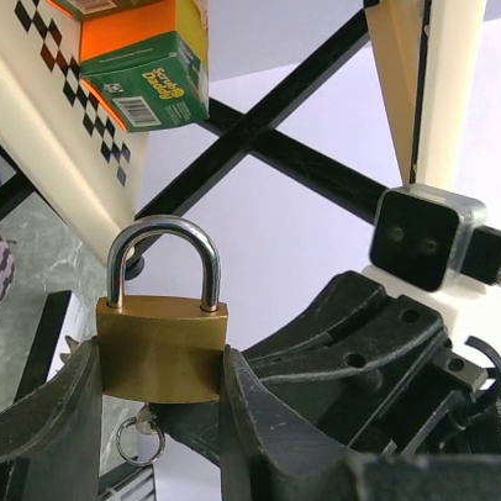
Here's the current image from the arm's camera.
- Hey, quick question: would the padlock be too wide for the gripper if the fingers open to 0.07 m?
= No
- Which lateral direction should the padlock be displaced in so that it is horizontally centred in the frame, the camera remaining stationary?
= right
